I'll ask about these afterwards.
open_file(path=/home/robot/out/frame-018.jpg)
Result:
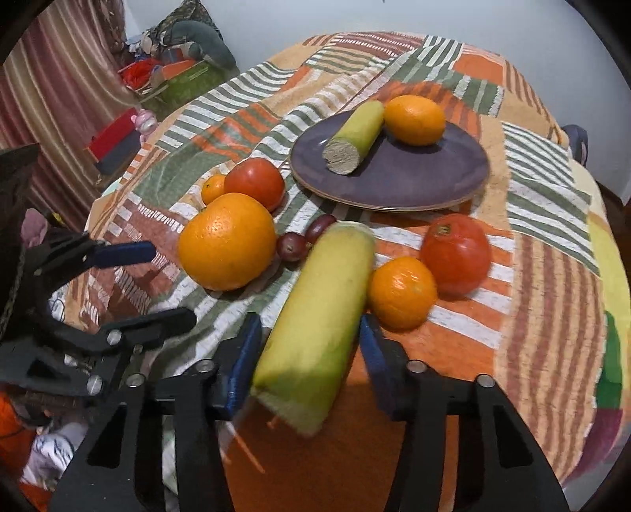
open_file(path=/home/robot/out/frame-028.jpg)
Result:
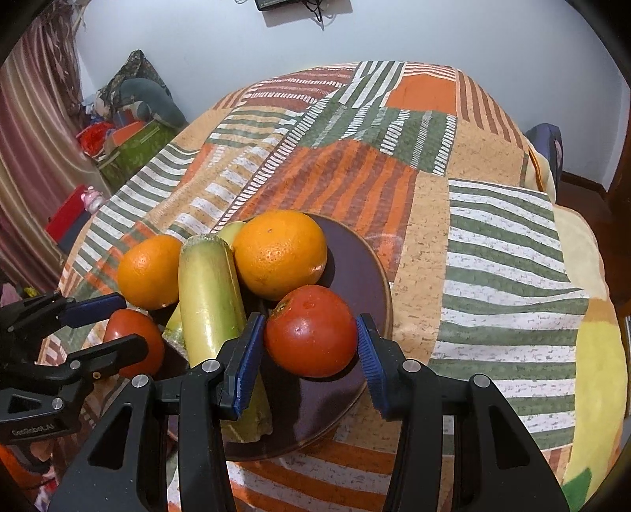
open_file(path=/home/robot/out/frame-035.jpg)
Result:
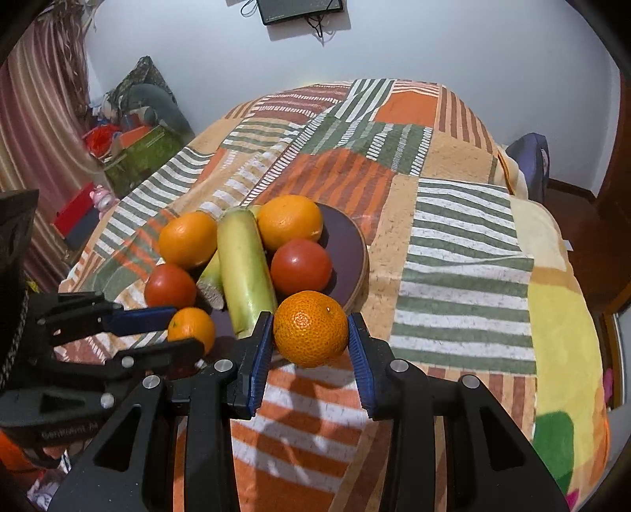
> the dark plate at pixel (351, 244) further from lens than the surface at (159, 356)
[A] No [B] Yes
B
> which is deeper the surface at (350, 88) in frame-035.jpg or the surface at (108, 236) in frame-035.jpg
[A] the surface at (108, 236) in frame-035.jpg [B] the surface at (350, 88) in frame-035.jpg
B
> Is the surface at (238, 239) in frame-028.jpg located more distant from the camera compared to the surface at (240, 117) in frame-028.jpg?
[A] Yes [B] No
B
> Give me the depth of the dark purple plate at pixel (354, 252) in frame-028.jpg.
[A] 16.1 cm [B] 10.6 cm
A
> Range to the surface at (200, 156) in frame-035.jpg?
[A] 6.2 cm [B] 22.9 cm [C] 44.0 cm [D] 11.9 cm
C
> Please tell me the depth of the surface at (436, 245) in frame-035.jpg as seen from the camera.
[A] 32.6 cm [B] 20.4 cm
B
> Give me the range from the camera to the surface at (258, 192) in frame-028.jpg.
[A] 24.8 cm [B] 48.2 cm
A
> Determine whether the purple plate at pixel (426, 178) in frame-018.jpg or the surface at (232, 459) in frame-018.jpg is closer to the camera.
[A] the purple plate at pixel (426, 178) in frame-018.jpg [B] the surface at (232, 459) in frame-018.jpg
B
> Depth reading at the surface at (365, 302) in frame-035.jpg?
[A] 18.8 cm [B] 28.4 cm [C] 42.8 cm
A
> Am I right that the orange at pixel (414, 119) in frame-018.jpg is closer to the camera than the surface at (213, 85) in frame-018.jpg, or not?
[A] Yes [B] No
A
